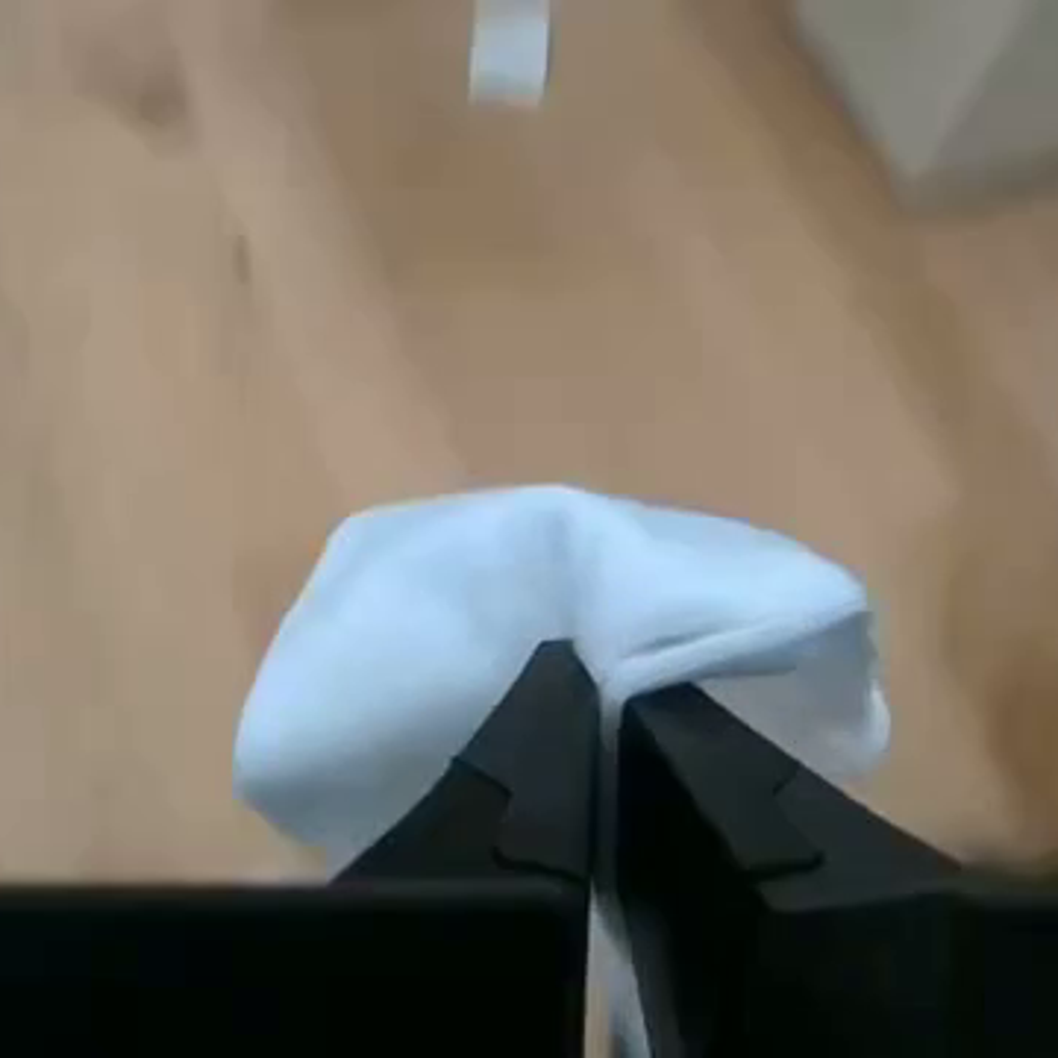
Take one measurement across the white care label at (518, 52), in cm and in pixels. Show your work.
True span: about 3.6 cm
Edge pixels: (471, 52), (548, 52)
Span in pixels = 548 - 471 = 77 px
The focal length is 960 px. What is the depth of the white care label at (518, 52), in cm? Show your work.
Distance = focal length * true span / span in pixels = 960 * 3.6 / 77 = 44.9 cm
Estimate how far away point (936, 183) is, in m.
0.434
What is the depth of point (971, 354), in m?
0.406
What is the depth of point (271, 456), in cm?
36.2
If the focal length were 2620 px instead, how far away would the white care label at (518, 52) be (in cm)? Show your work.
Distance = focal length * true span / span in pixels = 2620 * 3.6 / 77 = 122.5 cm
